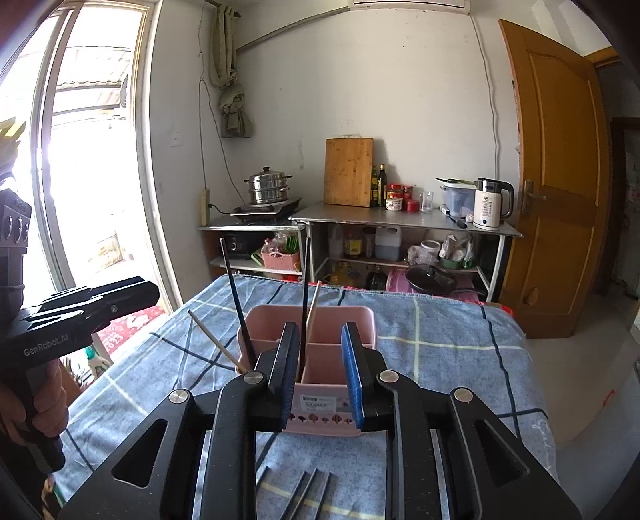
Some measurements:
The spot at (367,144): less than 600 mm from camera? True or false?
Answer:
false
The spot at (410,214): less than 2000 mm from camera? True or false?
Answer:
true
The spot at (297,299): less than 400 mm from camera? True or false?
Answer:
false
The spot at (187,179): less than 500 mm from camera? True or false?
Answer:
false
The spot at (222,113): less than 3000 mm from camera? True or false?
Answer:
true
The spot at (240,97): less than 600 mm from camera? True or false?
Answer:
false
